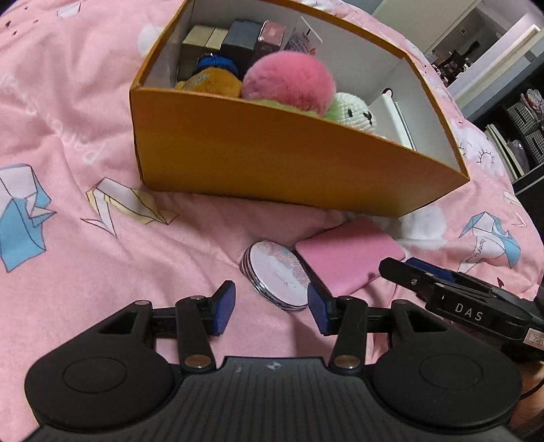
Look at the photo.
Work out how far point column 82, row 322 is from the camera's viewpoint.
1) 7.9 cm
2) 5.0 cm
1
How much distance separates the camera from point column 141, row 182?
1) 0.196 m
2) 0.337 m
1
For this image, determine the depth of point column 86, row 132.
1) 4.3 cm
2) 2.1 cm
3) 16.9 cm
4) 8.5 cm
3
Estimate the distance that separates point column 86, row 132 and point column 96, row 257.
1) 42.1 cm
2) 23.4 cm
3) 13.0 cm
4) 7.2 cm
3
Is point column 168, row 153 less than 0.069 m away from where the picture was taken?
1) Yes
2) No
2
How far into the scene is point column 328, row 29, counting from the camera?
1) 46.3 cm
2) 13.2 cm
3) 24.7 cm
3
